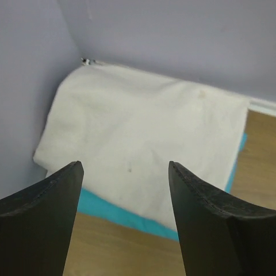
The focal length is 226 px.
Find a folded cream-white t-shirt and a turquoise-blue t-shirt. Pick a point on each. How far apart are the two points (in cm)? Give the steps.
Folded cream-white t-shirt: pixel (144, 138), depth ≈ 31.5 cm
Turquoise-blue t-shirt: pixel (115, 212), depth ≈ 32.1 cm
Gap in the image plane ≈ 11.2 cm
Depth gap = 32.1 - 31.5 = 0.6 cm
Straight-line distance = √(gap in the image plane² + depth gap²) = √(11.2² + 0.6²) = 11.2 cm
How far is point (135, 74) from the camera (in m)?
0.377
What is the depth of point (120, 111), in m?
0.324
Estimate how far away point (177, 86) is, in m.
0.358
